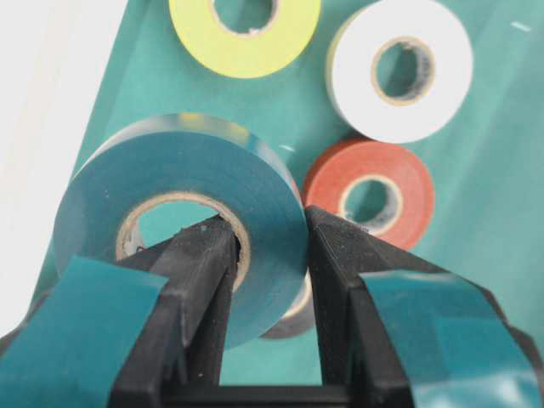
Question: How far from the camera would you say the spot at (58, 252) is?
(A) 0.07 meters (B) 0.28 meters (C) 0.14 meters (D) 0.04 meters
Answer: (C)

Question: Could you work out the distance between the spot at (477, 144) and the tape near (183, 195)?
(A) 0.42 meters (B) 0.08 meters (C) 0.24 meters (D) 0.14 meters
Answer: (C)

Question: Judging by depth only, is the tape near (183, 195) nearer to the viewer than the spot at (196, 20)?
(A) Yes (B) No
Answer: (A)

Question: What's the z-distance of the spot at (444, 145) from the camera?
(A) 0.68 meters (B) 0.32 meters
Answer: (B)

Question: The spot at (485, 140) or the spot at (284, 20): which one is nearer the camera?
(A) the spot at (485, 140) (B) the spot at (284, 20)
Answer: (B)

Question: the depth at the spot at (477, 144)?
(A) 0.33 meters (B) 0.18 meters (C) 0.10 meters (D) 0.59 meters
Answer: (A)

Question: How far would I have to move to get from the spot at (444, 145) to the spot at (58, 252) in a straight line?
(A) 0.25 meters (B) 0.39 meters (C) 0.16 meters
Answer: (A)

